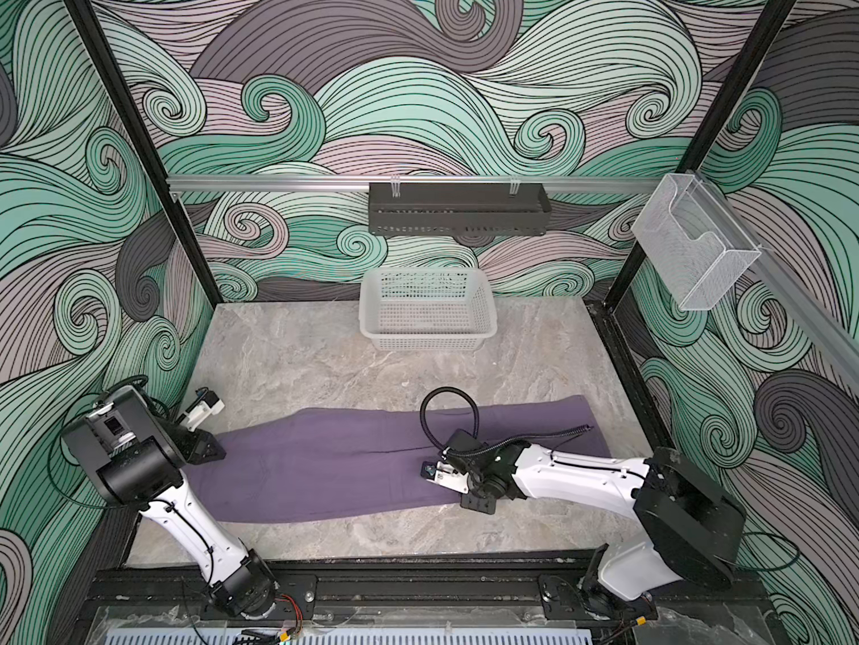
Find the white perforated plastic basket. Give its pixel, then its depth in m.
(399, 308), 1.219 m
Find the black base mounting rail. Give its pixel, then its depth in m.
(119, 598), 0.759 m
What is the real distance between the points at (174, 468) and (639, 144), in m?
1.10
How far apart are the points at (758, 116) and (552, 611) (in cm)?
98.6
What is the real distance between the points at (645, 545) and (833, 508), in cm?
38.2
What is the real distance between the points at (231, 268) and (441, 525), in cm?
88.3
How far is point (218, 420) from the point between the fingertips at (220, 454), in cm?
9.6
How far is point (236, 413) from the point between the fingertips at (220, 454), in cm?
11.2
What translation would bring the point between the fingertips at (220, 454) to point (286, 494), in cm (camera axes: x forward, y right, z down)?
-5.2, 16.0, 7.0
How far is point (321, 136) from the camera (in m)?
0.90
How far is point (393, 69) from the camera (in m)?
0.81
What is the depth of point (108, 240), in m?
0.82
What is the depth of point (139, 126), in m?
0.87
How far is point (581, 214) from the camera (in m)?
1.06
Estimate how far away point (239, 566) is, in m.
0.64
